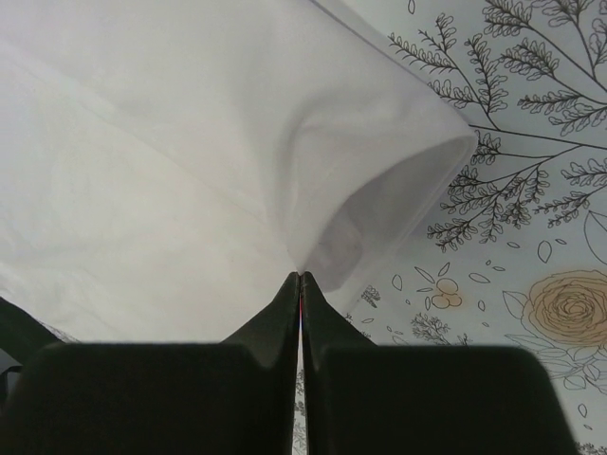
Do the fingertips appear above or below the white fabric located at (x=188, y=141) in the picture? Below
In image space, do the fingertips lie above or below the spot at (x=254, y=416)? Above
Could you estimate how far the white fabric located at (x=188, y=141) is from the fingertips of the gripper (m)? About 0.094 metres
